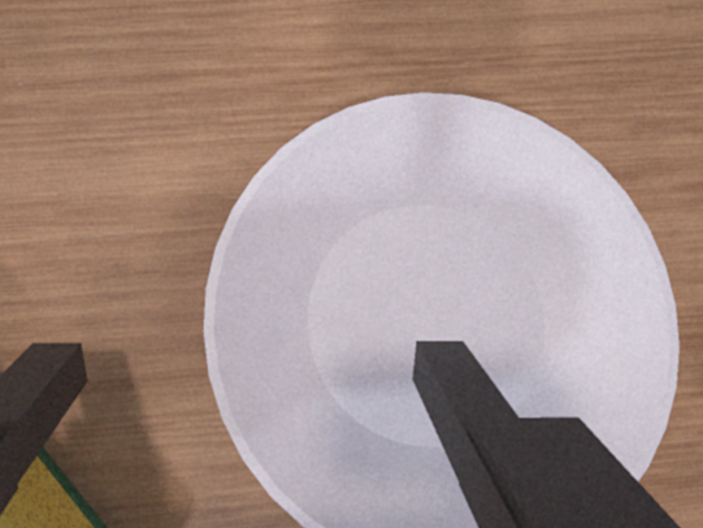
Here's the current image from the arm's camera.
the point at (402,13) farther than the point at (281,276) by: 37 mm
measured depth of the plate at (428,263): 175 mm
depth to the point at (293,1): 188 mm
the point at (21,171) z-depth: 158 mm
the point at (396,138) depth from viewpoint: 168 mm
